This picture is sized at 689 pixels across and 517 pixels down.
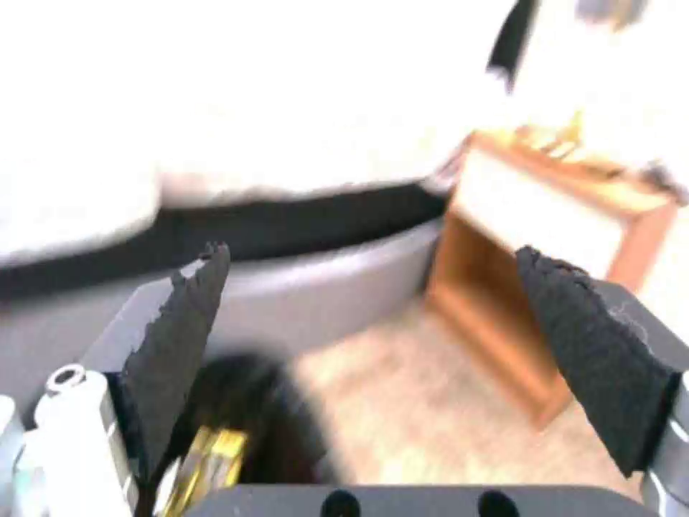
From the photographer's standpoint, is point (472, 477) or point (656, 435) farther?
point (472, 477)

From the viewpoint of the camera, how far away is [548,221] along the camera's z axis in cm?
75.4

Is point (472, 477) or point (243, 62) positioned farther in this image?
point (472, 477)

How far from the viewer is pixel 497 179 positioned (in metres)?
0.84

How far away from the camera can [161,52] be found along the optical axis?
0.47 m

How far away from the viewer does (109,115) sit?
1.447 ft

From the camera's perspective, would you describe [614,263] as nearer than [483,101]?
Yes

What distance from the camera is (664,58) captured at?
0.83 metres

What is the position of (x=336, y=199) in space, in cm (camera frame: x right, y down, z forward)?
(-2.1, -9.9, 77.9)

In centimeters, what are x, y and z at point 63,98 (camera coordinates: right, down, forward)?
(-33.7, -14.4, 41.3)

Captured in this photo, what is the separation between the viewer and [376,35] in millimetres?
660

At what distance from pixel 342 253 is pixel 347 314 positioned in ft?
0.41

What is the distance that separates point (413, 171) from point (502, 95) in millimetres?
491

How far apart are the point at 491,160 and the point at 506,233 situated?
138 millimetres

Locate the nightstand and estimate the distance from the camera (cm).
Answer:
(567,236), 72.7 cm

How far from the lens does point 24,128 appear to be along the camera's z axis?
0.40 m

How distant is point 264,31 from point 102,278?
16.25 inches

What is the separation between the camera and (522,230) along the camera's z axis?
80.2cm
